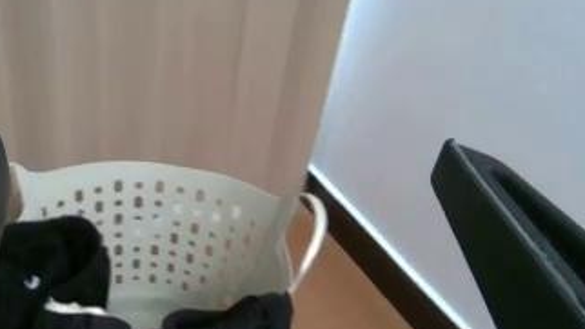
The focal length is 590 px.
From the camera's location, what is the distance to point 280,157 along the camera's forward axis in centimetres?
137.2

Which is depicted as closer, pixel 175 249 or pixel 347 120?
pixel 175 249

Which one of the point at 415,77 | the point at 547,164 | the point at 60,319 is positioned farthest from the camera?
the point at 415,77

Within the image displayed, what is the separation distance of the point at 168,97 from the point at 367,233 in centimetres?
50.4

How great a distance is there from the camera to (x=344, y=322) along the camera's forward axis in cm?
118.1

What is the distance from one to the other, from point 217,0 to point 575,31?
0.559 metres

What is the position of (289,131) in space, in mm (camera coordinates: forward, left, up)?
(1340, 9, 71)

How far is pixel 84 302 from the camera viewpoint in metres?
0.654

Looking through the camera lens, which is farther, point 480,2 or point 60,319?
point 480,2

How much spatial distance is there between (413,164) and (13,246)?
754mm

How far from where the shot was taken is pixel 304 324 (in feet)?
3.786

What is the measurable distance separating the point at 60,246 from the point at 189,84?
0.543 meters

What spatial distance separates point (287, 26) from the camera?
3.922ft

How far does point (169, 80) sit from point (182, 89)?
0.039 m

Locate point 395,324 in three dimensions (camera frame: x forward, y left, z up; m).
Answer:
(1.204, -0.197, -0.315)

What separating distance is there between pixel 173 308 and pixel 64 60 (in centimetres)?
48.7

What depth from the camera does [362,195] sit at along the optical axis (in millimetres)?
1299

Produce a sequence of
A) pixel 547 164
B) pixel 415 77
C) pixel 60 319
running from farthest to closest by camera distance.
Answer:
1. pixel 415 77
2. pixel 547 164
3. pixel 60 319

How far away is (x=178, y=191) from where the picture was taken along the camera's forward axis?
97.8cm

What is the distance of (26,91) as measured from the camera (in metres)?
0.976

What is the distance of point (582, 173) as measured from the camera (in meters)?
0.905

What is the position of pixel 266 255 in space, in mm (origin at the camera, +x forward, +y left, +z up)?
(918, 41, -141)
